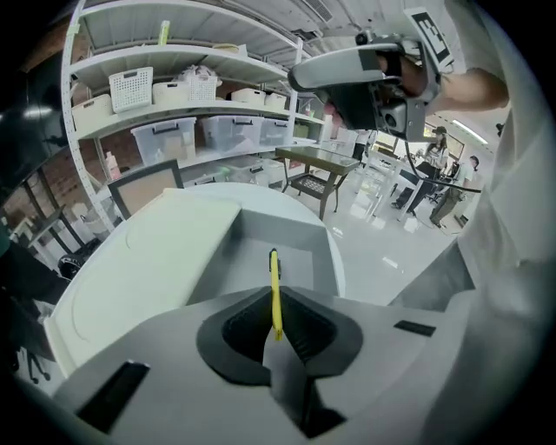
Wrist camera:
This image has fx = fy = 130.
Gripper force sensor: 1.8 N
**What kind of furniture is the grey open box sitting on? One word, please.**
Table

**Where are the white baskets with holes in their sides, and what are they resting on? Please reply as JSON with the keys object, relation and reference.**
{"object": "white baskets", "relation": "on", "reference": "shelf"}

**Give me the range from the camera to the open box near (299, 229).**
The distance from the camera to the open box near (299, 229) is 18.8 centimeters.

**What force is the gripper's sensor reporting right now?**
It reads 1.8 N.

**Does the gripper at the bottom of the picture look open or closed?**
It looks closed, or nearly so, around a slim yellow object.

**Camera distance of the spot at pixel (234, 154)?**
The depth at the spot at pixel (234, 154) is 105.5 centimeters.

